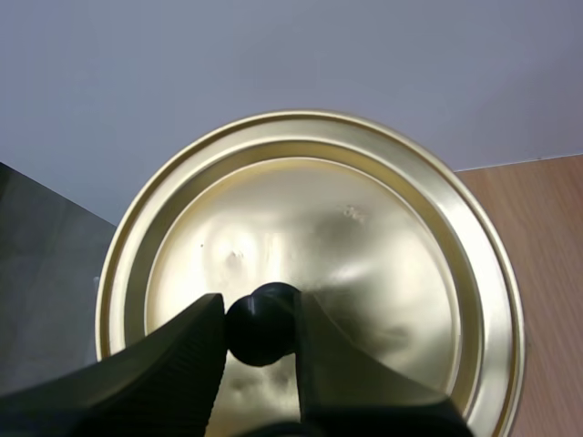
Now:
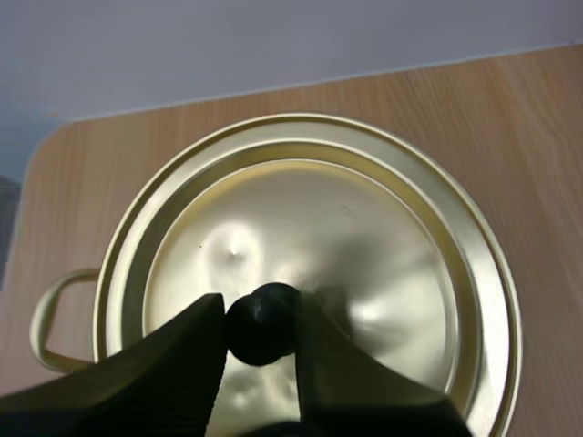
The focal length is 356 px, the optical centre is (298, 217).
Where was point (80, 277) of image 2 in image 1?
hidden
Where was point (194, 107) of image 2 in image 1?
hidden
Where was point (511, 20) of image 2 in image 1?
[489, 149]
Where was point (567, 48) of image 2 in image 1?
[535, 163]
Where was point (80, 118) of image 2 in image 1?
hidden
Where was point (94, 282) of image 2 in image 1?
hidden
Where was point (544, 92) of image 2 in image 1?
[518, 194]
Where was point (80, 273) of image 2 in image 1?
hidden
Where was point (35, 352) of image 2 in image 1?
hidden
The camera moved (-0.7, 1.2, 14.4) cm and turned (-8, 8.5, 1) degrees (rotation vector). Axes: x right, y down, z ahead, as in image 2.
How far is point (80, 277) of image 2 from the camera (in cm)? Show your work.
Same point in image 1: hidden, so can't triangulate
Depth: about 27.5 cm
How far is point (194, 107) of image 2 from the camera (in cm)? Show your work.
Same point in image 1: hidden, so can't triangulate
Depth: about 31.8 cm
